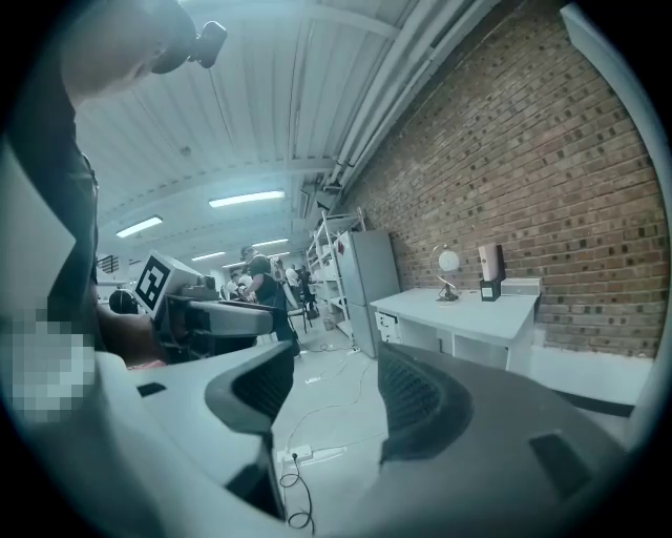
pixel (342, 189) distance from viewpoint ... 281 cm
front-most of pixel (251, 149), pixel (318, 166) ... Pixel (251, 149)
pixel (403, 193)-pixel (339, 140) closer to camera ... Pixel (403, 193)
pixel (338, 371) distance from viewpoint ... 157 cm
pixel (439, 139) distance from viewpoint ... 94 cm
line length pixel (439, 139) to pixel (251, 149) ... 212 cm
